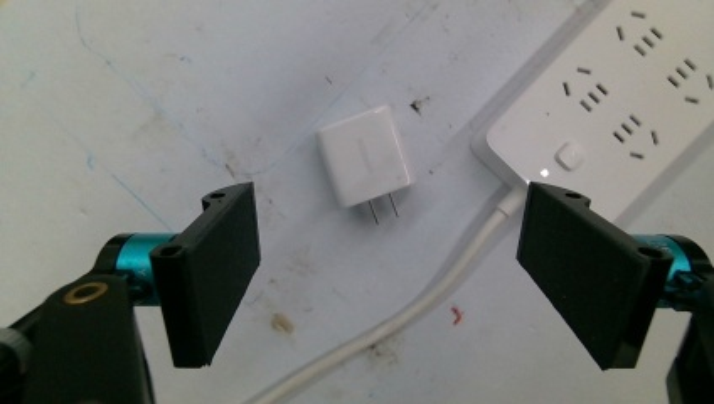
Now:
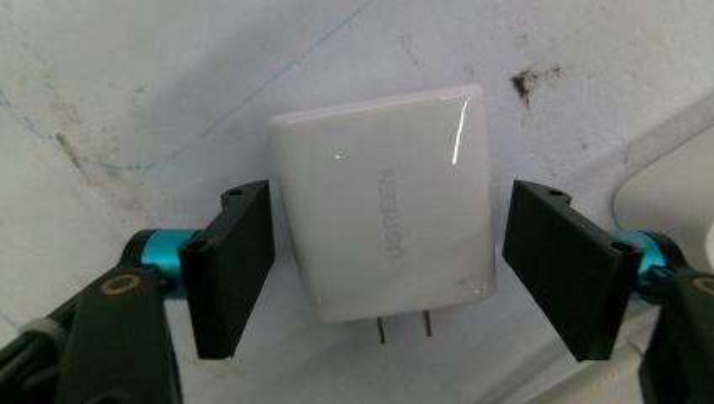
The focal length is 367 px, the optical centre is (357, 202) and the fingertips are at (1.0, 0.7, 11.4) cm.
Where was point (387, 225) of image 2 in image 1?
[364, 159]
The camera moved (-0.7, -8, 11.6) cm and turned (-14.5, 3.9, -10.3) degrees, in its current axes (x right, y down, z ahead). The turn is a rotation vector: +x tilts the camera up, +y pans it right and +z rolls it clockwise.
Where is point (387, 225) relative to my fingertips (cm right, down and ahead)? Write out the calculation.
Match in image 1: (364, 159)
Lens distortion: small
Corrected for the turn = (364, 159) rotated by (14.5, -3.9, 10.3) degrees = (355, 60)
Shift in y = 60 - 225 = -165 px
Pixels from centre = 60 - 202 = -142 px
Depth = (focal length * move down - pixels from centre * move ahead) / shift = (367 * (-8) - (-142) * 11.6) / (-165) = (-2936 - (-1647.2)) / (-165) = -1288.8 / (-165) = 7.8 cm
Right of the camera = (x - centre x) * depth / focal length = (387 - 357) * 7.8 / 367 = 0.6 cm
Down from the camera = (y - centre y) * depth / focal length = (225 - 202) * 7.8 / 367 = 0.5 cm
Offset = (right, down, depth) - fingertips = (0.6, 0.5, 7.8) - (1.0, 0.7, 11.4) = (-0.4, -0.2, -3.6) cm
Would closing now pinch that exact spot? maybe
